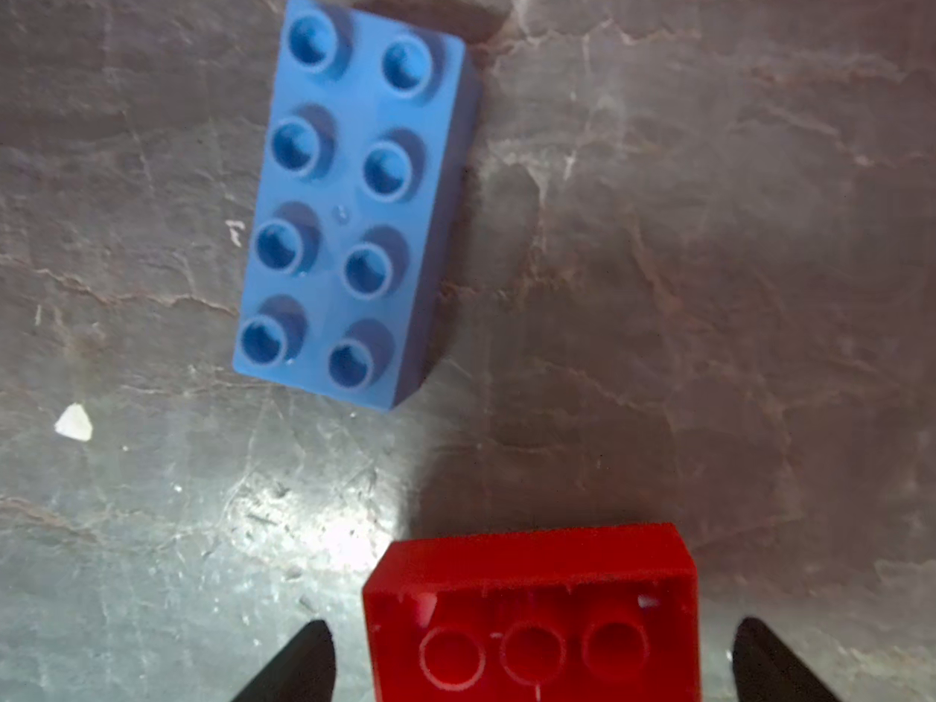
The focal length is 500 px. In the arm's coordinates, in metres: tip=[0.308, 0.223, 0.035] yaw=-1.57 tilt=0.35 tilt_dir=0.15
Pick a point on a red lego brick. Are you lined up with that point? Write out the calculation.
Red lego brick: at (529, 633)
Spot straight below the gripper: (537, 639)
Gap right in the image: about -0.002 m
Gap up in the image: about 0.000 m
Image right, in the arm's axes = (cos(yaw), sin(yaw)) = (cos(-1.57), sin(-1.57)) = (0.001, -1.000)
Image up, in the arm's axes = (-sin(yaw), cos(yaw)) = (1.000, 0.001)
Move = gap right * image right + gap up * image up = -0.002 * (0.001, -1.000) + 0.000 * (1.000, 0.001) = (0.000, 0.002) m
Target = tip + move = (0.308, 0.223) + (0.000, 0.002) = (0.308, 0.225) m
Distance to move = sqrt(0.000^2 + 0.002^2) = 0.002 m
Lined up (within 0.02 m)? 0.002 < 0.02, so yes
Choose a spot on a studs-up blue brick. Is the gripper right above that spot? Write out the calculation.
Studs-up blue brick: at (375, 81)
Spot straight below the gripper: (537, 639)
Gap right in the image: about -0.029 m
Gap up in the image: about 0.097 m
Image right, in the arm's axes = (cos(yaw), sin(yaw)) = (cos(-1.57), sin(-1.57)) = (0.001, -1.000)
Image up, in the arm's axes = (-sin(yaw), cos(yaw)) = (1.000, 0.001)
Move = gap right * image right + gap up * image up = -0.029 * (0.001, -1.000) + 0.097 * (1.000, 0.001) = (0.097, 0.029) m
Target = tip + move = (0.308, 0.223) + (0.097, 0.029) = (0.405, 0.252) m
Distance to move = sqrt(0.097^2 + 0.029^2) = 0.101 m
Lined up (within 0.02 m)? 0.101 >= 0.02, so no
